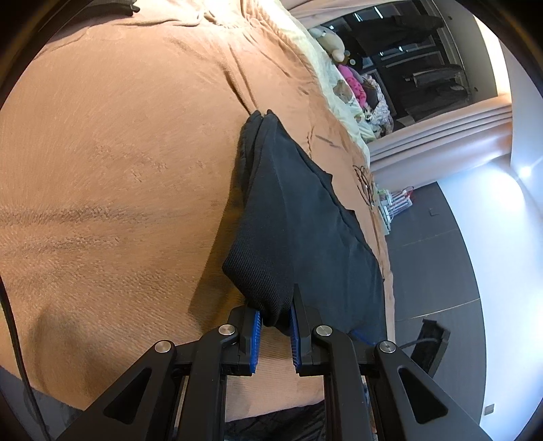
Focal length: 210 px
Query: Of the spot at column 141, row 332 and the spot at column 288, row 104, which lies nearer to the camera?
Result: Comparing the spot at column 141, row 332 and the spot at column 288, row 104, the smaller distance from the camera belongs to the spot at column 141, row 332.
Query: The spot at column 161, row 296 — depth? A rough figure will do.
Result: The distance between the lens and the spot at column 161, row 296 is 0.11 m.
Query: Depth of the rust-orange fleece blanket near column 112, row 163 from the viewer? A rough figure will do.
Result: The rust-orange fleece blanket near column 112, row 163 sits 0.10 m from the camera.
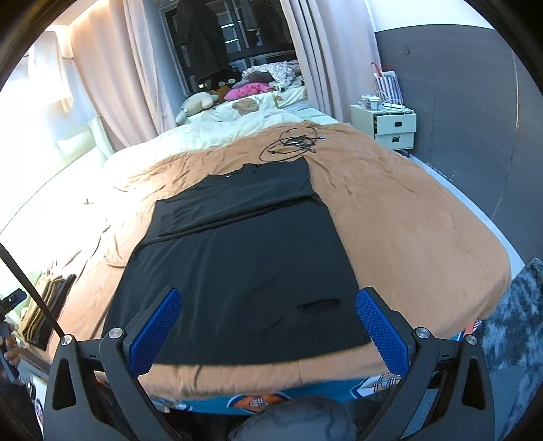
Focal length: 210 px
Query: Of the spot at column 423, row 108 and the spot at column 107, row 134, which lies nearer to the camera?
Result: Comparing the spot at column 423, row 108 and the spot at column 107, row 134, the smaller distance from the camera belongs to the spot at column 423, row 108.
Query: The spot at column 332, row 62 — depth? A rough figure will do.
Result: The distance between the lens and the spot at column 332, row 62 is 1.34 m.
Query: Depth of the spot at column 102, row 237 from the viewer? A rough figure will do.
Result: The spot at column 102, row 237 sits 0.76 m from the camera.
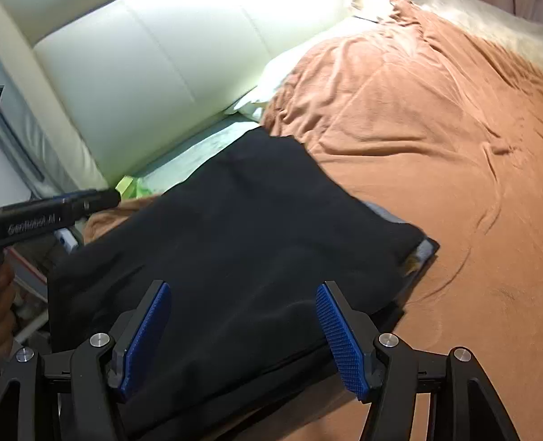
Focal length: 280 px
Query: Of the blanket near column 472, row 163 and the spot at column 363, row 377, which lies nearer to the camera?
Result: Comparing the blanket near column 472, row 163 and the spot at column 363, row 377, the smaller distance from the camera belongs to the spot at column 363, row 377.
Query: The spot at column 385, row 146 — depth? A rough figure will do.
Result: The distance between the lens and the spot at column 385, row 146 is 0.26 m.
Query: Depth of the spot at column 285, row 385 from the viewer? A rough figure will do.
Result: The spot at column 285, row 385 sits 0.12 m from the camera.
